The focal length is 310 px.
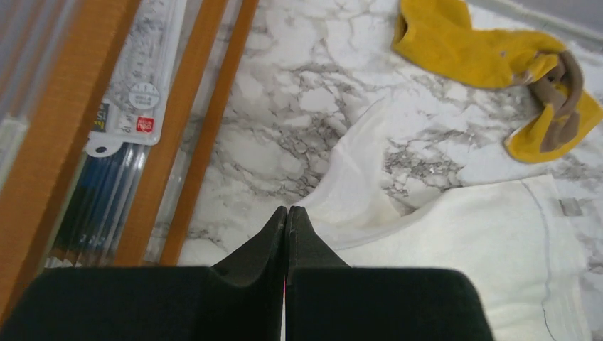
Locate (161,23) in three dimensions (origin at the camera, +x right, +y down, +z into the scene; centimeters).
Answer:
(-12.8, -13.6, 27.4)

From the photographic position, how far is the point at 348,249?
40.9 cm

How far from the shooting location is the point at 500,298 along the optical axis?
44.1 cm

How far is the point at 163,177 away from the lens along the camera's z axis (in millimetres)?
259

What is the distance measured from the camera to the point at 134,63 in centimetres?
26.3

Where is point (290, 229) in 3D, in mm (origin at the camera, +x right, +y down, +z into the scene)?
(-5, 20, 109)

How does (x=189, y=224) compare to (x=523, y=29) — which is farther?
(x=523, y=29)

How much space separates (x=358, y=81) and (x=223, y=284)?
467 millimetres

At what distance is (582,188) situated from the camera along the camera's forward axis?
1.654 feet

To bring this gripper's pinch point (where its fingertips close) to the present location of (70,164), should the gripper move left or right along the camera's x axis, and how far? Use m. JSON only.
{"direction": "left", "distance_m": 0.091}

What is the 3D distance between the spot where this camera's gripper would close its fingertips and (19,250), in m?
0.108

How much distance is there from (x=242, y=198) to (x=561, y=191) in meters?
0.510

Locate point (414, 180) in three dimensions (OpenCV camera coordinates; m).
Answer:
(0.165, 0.008, 0.461)

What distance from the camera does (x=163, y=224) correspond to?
39.7cm

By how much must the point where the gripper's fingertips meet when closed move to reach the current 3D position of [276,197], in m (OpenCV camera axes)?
(-0.031, 0.013, 0.278)

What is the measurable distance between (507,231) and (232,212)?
40.4cm

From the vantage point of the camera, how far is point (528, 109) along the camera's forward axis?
50.9 cm

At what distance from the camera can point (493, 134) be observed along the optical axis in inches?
19.38

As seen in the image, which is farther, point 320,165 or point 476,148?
point 476,148

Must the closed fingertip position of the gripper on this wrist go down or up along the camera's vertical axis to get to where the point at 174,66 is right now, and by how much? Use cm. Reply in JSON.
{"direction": "up", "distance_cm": 11.4}

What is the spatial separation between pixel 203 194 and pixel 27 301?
396 mm

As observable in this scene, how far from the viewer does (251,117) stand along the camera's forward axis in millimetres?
437

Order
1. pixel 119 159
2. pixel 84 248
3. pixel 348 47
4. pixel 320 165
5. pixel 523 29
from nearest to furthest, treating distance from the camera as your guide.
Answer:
pixel 119 159
pixel 84 248
pixel 320 165
pixel 348 47
pixel 523 29

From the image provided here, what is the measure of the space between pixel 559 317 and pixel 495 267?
0.434 ft

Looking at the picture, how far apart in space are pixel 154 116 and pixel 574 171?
0.628m

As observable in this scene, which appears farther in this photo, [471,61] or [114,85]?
[471,61]

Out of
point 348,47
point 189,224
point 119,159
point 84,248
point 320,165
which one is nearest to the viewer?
point 119,159
